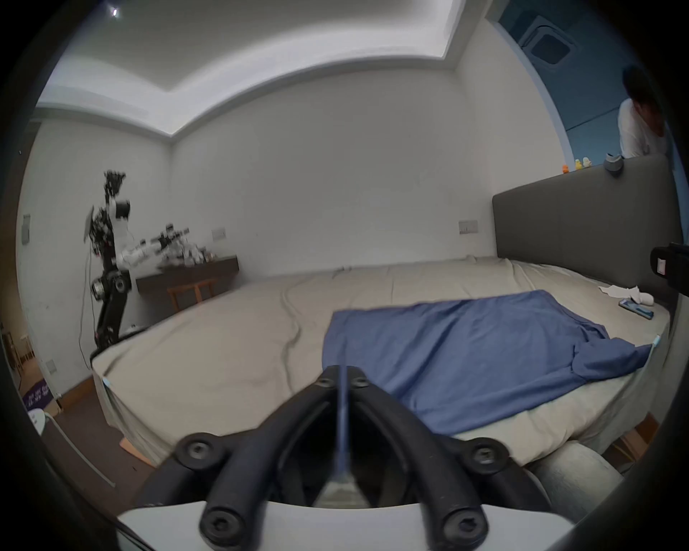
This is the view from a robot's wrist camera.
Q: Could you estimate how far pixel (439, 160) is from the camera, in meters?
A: Roughly 1.332 m.
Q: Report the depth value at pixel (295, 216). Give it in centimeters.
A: Depth: 156.2 cm.
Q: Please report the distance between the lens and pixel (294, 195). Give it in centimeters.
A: It's roughly 153.0 cm from the lens.
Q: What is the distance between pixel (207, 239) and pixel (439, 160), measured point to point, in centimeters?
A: I'd say 220.4 cm.
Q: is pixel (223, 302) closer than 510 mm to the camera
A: No.
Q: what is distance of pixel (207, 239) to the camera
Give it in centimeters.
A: 170.7 cm.
